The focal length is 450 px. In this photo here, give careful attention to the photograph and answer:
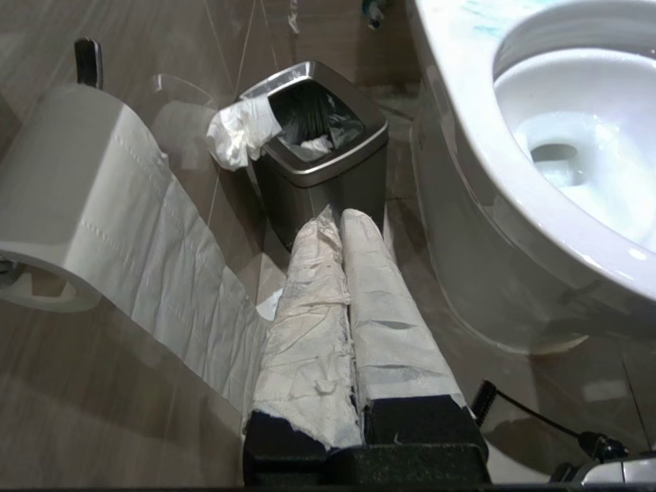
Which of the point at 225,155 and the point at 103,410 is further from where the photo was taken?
the point at 225,155

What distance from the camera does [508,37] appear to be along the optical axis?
0.564 m

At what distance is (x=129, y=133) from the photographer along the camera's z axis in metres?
0.238

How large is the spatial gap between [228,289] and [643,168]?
0.565 metres

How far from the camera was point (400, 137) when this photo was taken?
1091 mm

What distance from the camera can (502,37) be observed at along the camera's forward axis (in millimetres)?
552

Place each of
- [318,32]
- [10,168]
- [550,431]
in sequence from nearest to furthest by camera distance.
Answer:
[10,168] < [550,431] < [318,32]

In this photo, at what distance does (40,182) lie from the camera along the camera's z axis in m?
0.197

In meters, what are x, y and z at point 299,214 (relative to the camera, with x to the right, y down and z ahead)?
(-0.048, -0.050, 0.719)

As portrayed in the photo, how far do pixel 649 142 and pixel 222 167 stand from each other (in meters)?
0.587

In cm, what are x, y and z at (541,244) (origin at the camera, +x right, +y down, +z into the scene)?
(18.9, -0.1, 40.7)

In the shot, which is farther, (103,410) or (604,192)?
(604,192)

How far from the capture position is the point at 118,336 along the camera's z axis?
378mm

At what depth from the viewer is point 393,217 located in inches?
38.30

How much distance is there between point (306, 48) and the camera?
1.098 meters

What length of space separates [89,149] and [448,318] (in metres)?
0.748

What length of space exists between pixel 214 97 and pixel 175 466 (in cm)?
51.1

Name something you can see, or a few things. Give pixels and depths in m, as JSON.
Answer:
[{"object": "toilet roll", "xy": [81, 198], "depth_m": 0.202}]
